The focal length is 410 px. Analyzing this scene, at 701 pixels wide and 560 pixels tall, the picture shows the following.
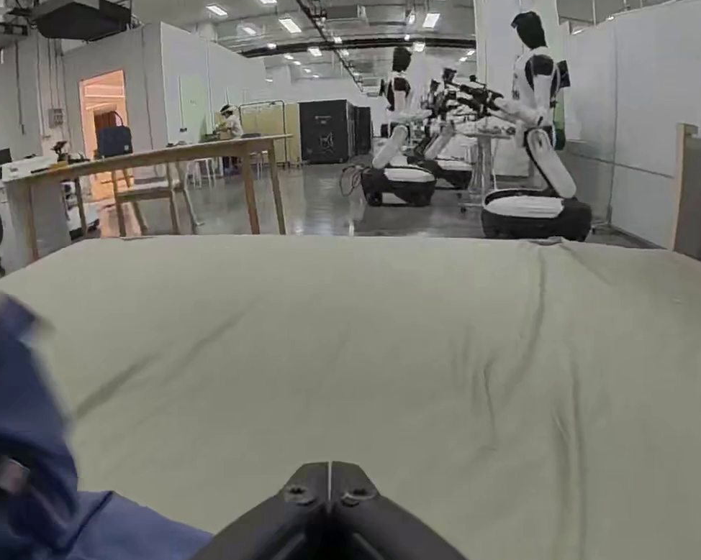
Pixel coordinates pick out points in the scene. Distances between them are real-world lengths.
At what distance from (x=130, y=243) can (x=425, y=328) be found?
1031 millimetres

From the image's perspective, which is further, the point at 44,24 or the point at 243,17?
the point at 243,17

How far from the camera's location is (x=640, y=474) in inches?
11.76

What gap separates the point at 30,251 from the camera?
215.7cm

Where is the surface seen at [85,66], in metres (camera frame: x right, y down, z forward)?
(-4.982, -4.150, 6.031)

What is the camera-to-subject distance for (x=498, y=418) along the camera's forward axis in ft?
1.31

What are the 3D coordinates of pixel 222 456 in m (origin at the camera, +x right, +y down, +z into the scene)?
(-0.122, 0.169, 0.355)

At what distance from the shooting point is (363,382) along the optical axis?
1.562ft

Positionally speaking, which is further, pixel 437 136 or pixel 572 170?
pixel 437 136

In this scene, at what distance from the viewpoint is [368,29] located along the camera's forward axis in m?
7.66

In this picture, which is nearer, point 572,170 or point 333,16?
point 572,170

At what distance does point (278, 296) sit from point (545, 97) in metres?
2.13

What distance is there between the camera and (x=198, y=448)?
14.29 inches

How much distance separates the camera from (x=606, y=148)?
9.250 ft

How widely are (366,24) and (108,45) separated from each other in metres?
5.19

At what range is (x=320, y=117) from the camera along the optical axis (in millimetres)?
7617

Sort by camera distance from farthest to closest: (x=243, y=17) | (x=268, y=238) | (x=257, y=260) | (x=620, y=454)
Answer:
(x=243, y=17)
(x=268, y=238)
(x=257, y=260)
(x=620, y=454)

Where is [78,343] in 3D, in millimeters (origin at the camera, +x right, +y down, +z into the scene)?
(-440, 100, 563)

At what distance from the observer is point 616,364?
473 millimetres

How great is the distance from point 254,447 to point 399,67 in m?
3.87

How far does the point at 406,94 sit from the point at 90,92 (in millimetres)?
6564

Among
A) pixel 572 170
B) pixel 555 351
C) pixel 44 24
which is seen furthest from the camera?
pixel 44 24

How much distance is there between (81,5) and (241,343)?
23.219ft
